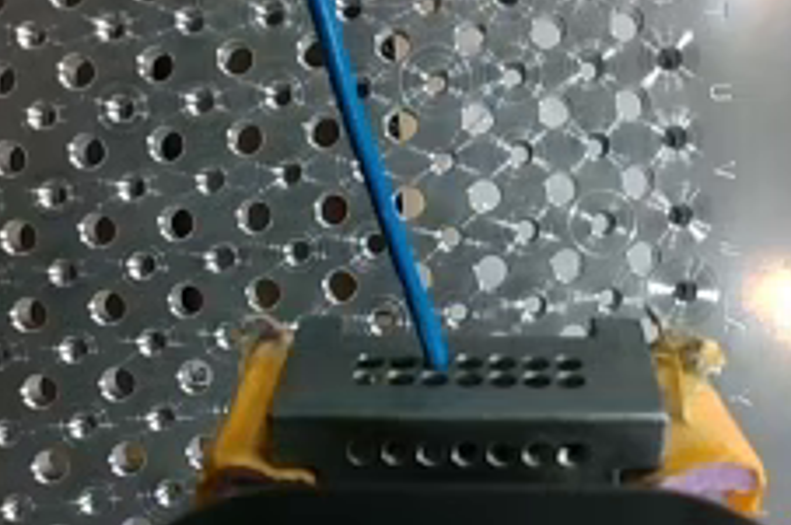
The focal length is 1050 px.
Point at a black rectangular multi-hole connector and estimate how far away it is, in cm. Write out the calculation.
Pixel: (537, 411)
Edge pixels: (274, 402), (659, 402)
Size in pixels = 659 - 274 = 385 px
Actual size ≈ 4.1 cm
Distance from the camera = focal length · actual size / size in pixels = 1050 · 4.1 / 385 = 11.2 cm
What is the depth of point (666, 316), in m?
0.292
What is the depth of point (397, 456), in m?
0.113
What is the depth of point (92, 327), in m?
0.279
